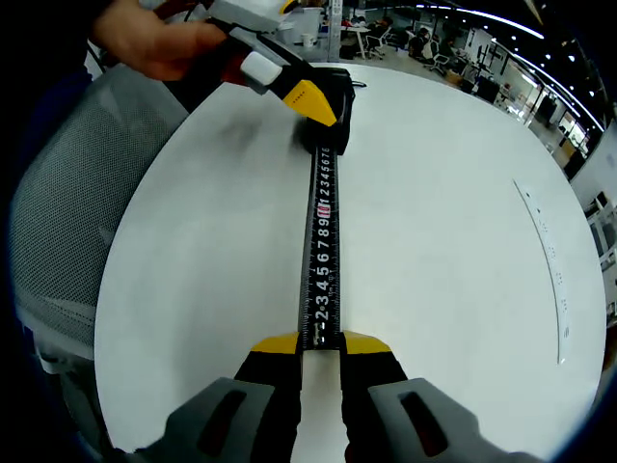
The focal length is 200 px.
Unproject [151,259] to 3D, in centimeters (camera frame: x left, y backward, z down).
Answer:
(16.1, -15.2, 2.3)

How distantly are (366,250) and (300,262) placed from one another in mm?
53

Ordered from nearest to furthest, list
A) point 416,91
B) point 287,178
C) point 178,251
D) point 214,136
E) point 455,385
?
1. point 455,385
2. point 178,251
3. point 287,178
4. point 214,136
5. point 416,91

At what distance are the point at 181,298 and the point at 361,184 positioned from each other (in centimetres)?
19.2

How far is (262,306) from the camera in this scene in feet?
0.452

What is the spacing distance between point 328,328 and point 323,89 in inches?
7.69

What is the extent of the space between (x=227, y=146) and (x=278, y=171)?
0.300 ft

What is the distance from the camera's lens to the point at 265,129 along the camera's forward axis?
0.780 feet

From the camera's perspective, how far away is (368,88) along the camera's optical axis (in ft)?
1.045

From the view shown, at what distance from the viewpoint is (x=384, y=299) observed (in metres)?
0.140

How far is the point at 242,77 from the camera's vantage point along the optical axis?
0.462 feet

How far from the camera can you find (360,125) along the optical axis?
0.241 metres

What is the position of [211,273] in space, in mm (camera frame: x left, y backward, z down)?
(85, -148, 30)

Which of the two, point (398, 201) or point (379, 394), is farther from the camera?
point (398, 201)

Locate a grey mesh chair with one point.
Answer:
(67, 213)

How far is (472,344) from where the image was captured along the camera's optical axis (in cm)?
11.7

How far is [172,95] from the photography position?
0.804 ft
